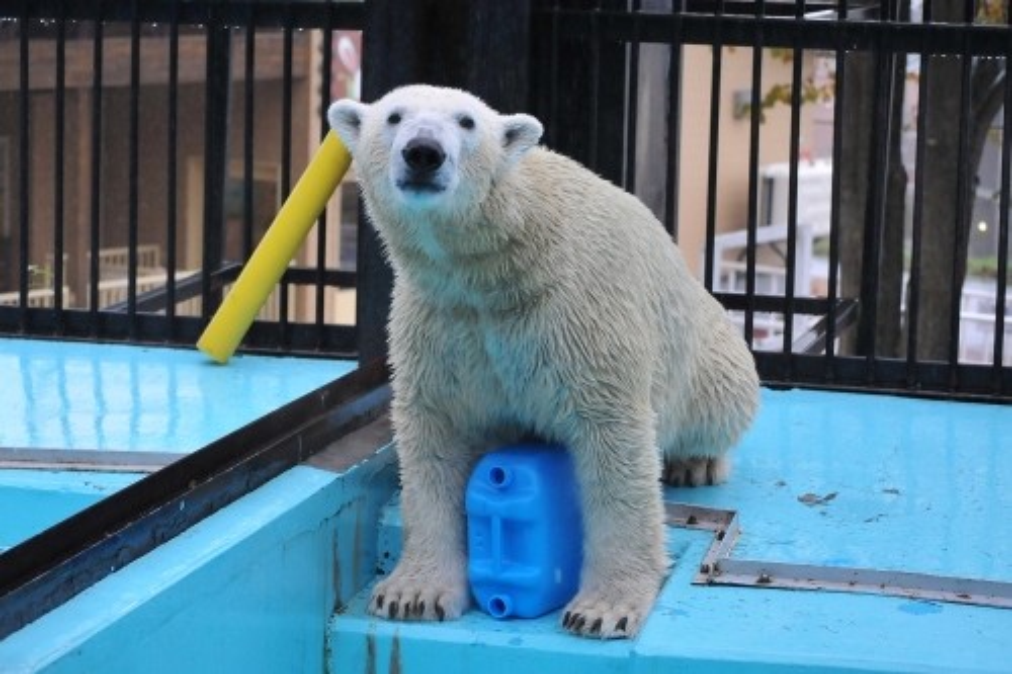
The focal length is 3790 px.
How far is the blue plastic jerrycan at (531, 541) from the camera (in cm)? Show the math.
Edge pixels: (520, 443), (529, 619)
True size ~ 31.5 cm
Apparent size = sqrt((529 - 520)**2 + (619 - 443)**2) = 176 px
Depth = focal length * true size / apparent size = 3790 * 31.5 / 176 = 678.3 cm
